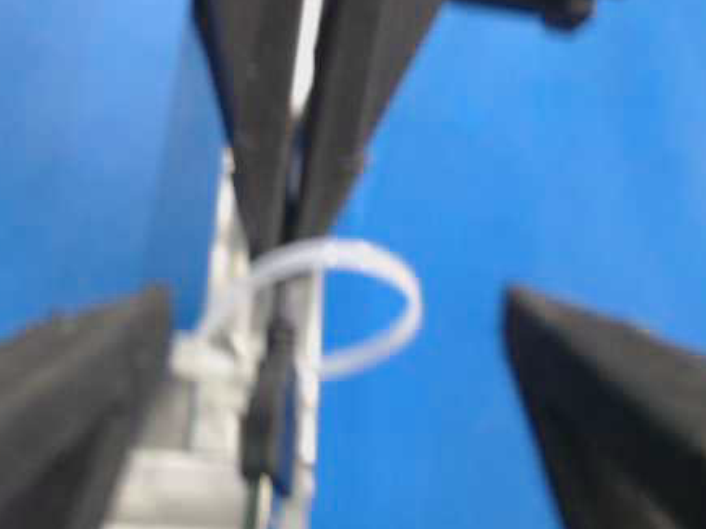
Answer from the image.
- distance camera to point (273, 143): 8.5 inches.
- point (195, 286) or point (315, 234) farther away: Point (195, 286).
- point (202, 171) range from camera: 12.8 inches.
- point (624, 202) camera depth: 13.2 inches.
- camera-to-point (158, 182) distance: 12.6 inches.
